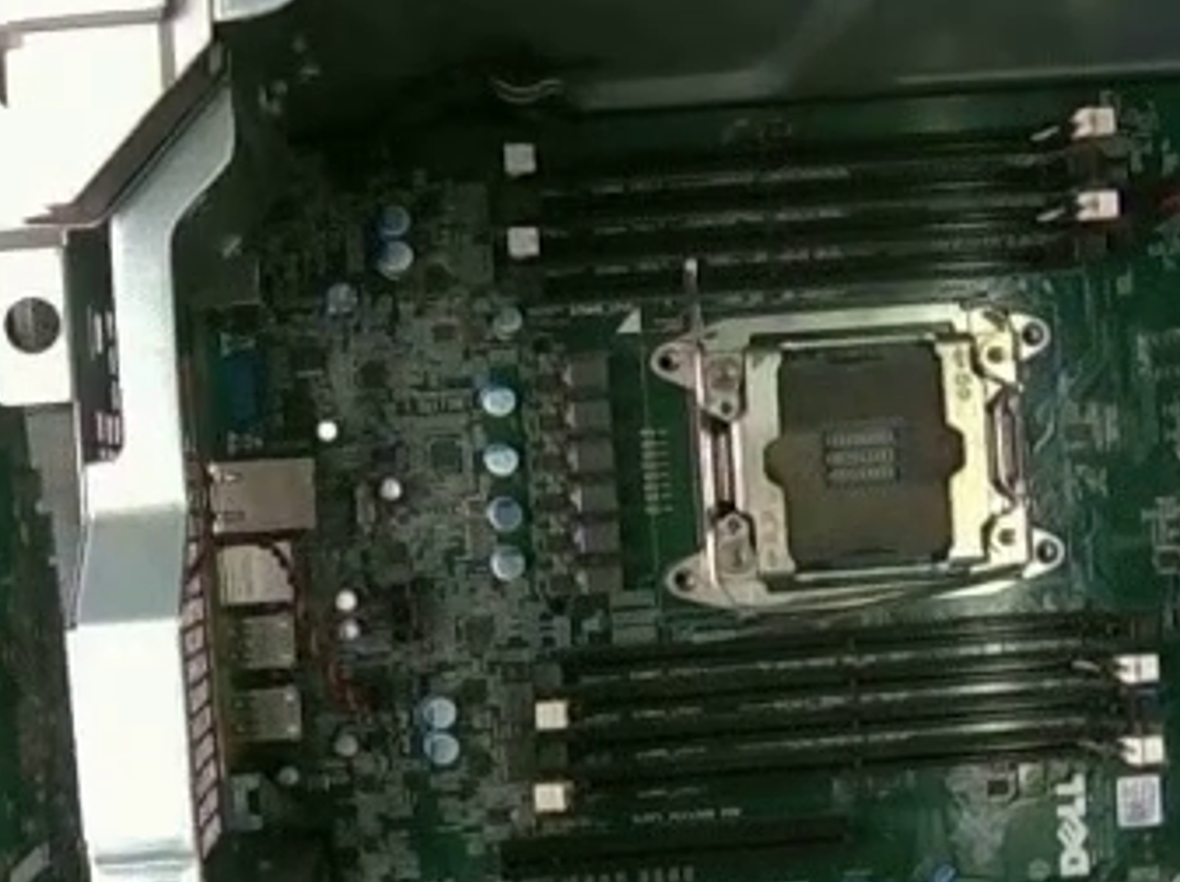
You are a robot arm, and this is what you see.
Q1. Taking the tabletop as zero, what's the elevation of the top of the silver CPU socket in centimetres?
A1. About 2.2 centimeters

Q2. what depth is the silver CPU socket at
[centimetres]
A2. About 35.3 centimeters

